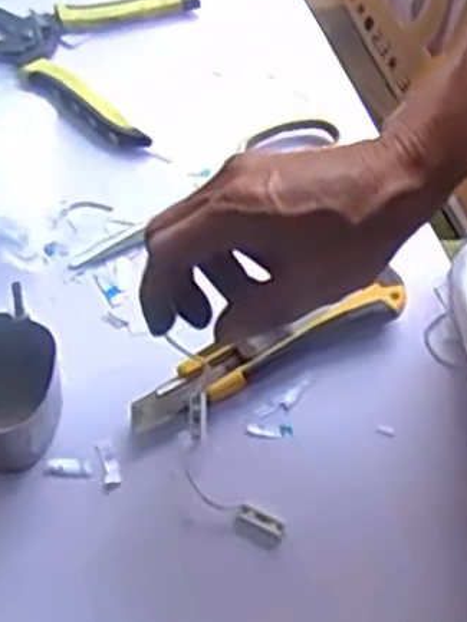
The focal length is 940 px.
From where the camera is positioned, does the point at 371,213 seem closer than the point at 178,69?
Yes

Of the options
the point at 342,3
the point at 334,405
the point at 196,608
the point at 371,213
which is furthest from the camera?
the point at 342,3

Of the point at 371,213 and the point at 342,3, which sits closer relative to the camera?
the point at 371,213

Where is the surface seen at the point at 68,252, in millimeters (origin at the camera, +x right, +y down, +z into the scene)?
(-98, -35, 560)

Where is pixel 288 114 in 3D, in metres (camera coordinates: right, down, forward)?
(0.036, -0.130, 0.608)

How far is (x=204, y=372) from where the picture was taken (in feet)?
1.669

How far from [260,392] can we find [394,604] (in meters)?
0.125

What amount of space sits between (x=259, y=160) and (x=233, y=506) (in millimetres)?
182

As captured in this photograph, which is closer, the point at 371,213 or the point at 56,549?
the point at 371,213

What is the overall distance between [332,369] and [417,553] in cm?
10.6

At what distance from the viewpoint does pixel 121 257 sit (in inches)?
21.90

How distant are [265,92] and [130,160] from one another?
4.18 inches

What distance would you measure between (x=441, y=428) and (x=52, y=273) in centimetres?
23.7

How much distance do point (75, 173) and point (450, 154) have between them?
0.887 feet

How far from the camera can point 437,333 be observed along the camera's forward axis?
0.548 metres

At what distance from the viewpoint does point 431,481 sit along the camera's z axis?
503 mm

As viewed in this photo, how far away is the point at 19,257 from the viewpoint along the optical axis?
0.551 meters

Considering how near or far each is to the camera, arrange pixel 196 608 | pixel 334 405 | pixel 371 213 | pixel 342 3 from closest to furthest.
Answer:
pixel 371 213 < pixel 196 608 < pixel 334 405 < pixel 342 3

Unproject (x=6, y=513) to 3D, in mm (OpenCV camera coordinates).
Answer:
(-112, 99, 481)

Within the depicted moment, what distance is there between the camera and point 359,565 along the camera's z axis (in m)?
0.483

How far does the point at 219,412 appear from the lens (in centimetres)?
51.2

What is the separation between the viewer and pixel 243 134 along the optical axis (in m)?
0.601

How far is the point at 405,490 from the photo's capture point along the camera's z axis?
503mm
